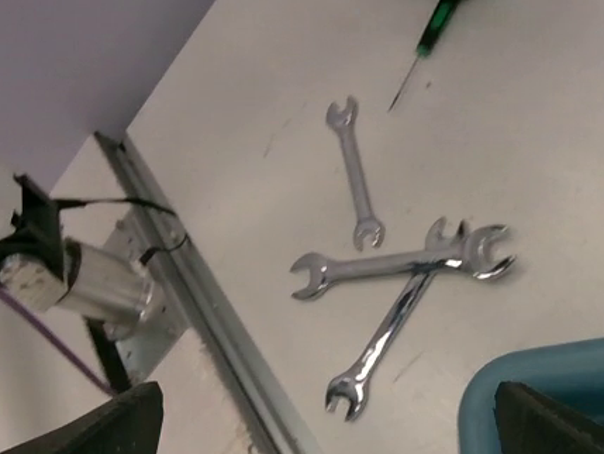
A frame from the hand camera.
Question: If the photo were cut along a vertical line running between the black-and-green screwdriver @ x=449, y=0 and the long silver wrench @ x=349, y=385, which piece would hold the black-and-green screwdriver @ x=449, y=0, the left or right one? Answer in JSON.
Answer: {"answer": "right"}

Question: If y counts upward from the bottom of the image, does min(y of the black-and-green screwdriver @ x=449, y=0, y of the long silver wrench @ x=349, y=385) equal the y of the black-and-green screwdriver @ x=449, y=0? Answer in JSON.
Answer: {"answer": "no"}

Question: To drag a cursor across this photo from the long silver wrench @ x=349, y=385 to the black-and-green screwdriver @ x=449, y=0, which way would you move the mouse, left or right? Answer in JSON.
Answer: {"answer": "right"}

